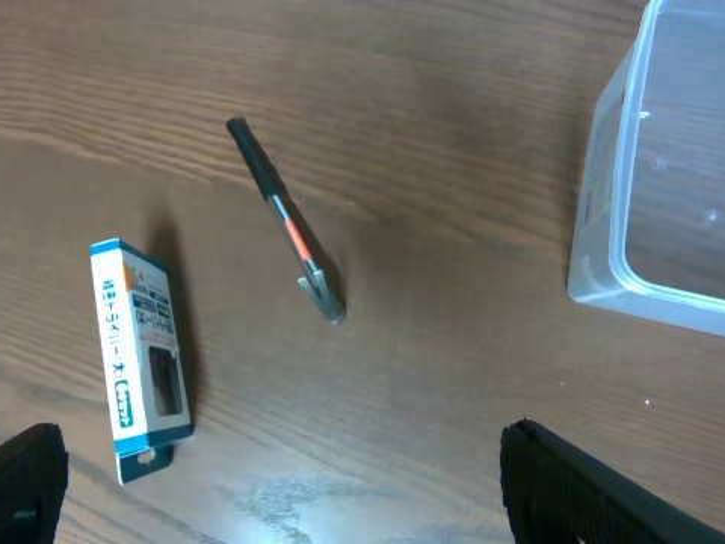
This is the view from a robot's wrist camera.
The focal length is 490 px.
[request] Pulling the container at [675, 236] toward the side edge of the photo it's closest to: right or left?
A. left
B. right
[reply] B
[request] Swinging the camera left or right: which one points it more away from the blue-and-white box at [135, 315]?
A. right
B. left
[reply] A
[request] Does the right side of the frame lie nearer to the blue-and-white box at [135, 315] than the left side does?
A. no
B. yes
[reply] A
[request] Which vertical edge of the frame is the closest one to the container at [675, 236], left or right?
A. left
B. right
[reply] B
